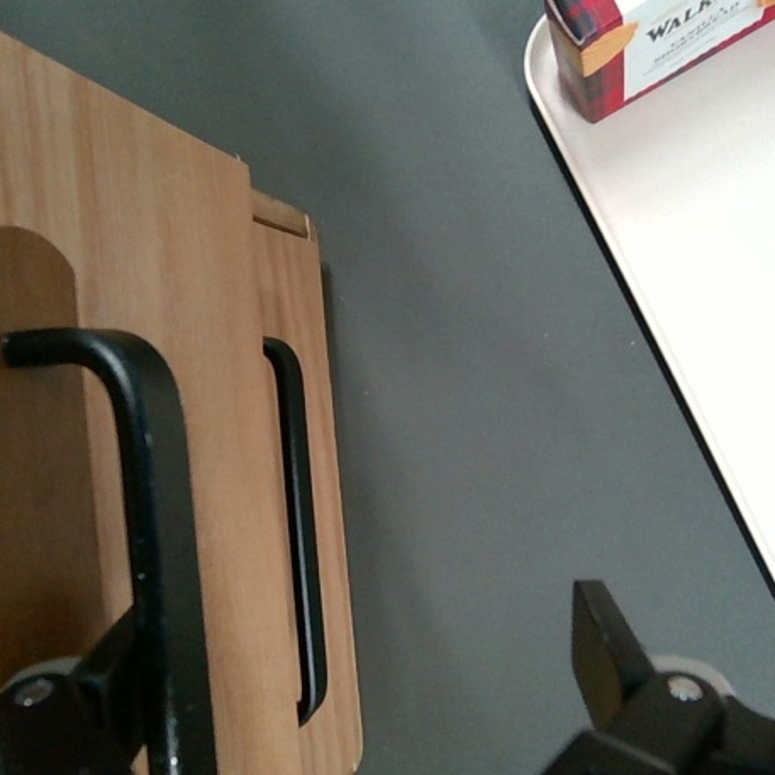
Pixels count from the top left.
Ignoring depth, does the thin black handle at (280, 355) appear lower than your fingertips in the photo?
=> no
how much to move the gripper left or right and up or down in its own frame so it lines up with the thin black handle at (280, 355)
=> 47 mm left and 43 mm up
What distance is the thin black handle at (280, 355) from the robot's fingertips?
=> 142 mm
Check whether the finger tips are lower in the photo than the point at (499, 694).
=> no
